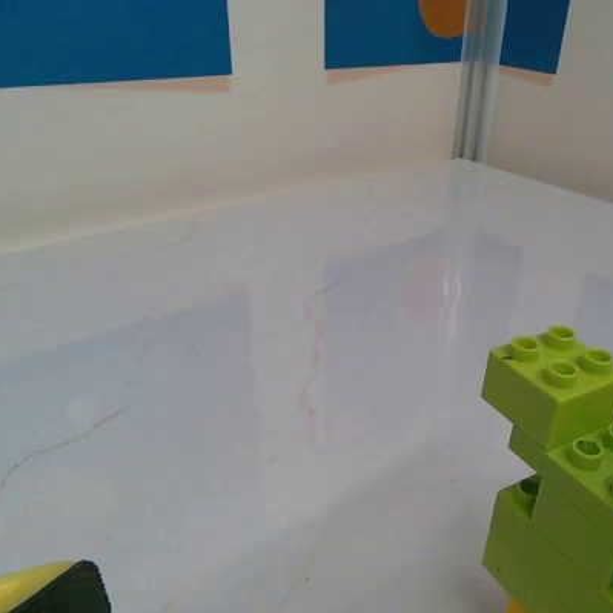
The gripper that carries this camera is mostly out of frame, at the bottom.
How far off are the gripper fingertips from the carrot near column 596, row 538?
It's 3.7 inches.
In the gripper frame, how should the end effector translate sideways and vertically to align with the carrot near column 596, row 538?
Move 2.2 inches right and 1.7 inches down.
